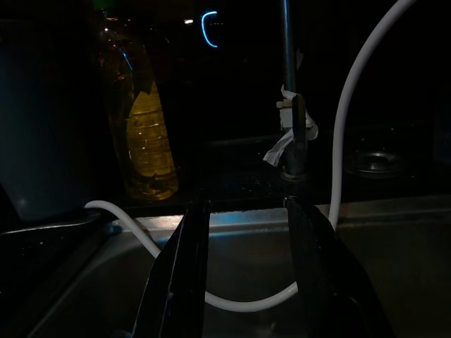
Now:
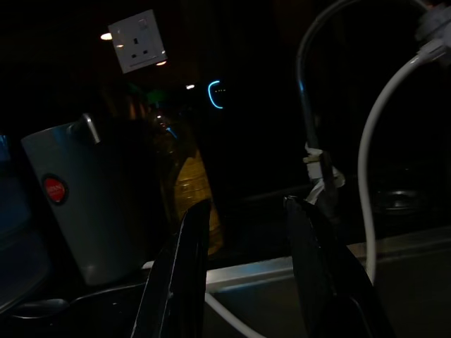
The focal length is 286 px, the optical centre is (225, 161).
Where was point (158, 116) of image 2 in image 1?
[106, 29]
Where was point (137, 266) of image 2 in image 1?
[79, 204]
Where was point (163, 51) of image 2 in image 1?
out of view
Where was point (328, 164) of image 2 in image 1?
[302, 111]
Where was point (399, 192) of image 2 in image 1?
[378, 154]
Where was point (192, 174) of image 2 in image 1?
[146, 108]
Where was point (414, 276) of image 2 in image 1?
[373, 244]
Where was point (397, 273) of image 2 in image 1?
[356, 240]
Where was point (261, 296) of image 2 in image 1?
[209, 249]
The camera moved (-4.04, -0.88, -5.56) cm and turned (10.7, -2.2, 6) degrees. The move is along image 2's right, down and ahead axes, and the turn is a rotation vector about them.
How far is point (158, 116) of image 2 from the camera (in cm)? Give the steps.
Match in image 1: (106, 29)
Lens distortion: small
Corrected for the turn = (106, 29) rotated by (-10.7, 2.2, -6) degrees = (116, 102)
Shift in x = 116 - 158 = -42 px
Pixels from centre = 116 - 225 = -109 px
Depth = (focal length · move right - pixels from centre · move ahead) / shift = (286 · (-4.04) - (-109) · (-5.56)) / (-42) = (-1155.44 - 606.04) / (-42) = -1761.48 / (-42) = 41.9 cm
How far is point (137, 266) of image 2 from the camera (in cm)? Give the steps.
Match in image 1: (79, 204)
Lens distortion: small
Corrected for the turn = (79, 204) rotated by (-10.7, 2.2, -6) degrees = (94, 275)
Shift in x = 94 - 137 = -43 px
Pixels from centre = 94 - 225 = -131 px
Depth = (focal length · move right - pixels from centre · move ahead) / shift = (286 · (-4.04) - (-131) · (-5.56)) / (-43) = (-1155.44 - 728.36) / (-43) = -1883.8 / (-43) = 43.8 cm
